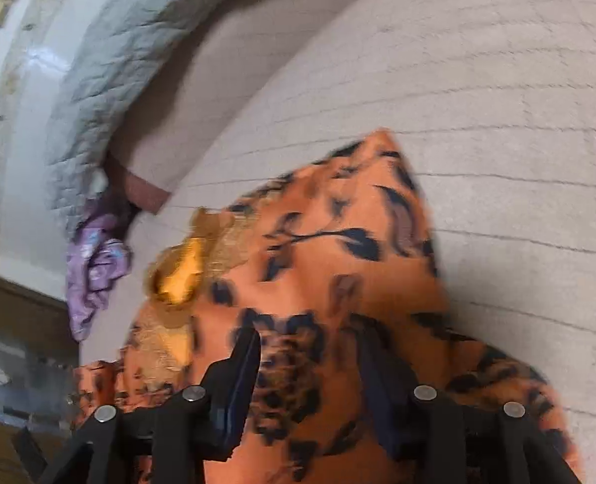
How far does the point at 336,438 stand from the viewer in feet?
0.353

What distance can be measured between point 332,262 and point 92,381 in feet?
1.312

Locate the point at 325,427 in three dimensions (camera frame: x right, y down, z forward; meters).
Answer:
(0.011, 0.080, 0.114)

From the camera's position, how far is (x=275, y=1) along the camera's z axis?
1.101 feet

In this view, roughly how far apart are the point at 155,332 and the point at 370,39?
385mm

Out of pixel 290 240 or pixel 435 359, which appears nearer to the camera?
pixel 435 359

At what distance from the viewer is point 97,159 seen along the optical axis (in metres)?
0.425

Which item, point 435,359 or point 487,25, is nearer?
point 435,359

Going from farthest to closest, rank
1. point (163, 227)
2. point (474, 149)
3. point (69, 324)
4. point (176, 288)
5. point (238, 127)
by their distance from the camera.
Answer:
1. point (69, 324)
2. point (163, 227)
3. point (238, 127)
4. point (176, 288)
5. point (474, 149)

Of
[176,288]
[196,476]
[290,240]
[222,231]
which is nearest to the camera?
[196,476]

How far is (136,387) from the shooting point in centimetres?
31.9

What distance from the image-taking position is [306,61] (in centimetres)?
32.7

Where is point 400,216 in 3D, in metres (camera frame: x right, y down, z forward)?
(0.048, -0.012, 0.139)

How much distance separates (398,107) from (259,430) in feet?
0.711

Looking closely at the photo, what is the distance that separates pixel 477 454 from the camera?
56 mm

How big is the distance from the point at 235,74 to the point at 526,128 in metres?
0.406

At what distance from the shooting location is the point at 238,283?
192mm

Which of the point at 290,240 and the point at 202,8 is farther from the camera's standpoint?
the point at 202,8

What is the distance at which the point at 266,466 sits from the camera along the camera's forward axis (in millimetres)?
123

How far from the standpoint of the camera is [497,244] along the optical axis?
115 millimetres

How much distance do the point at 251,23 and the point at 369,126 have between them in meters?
0.302

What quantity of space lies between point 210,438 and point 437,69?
0.236 meters

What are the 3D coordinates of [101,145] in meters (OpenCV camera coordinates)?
(-0.321, -0.161, 0.408)
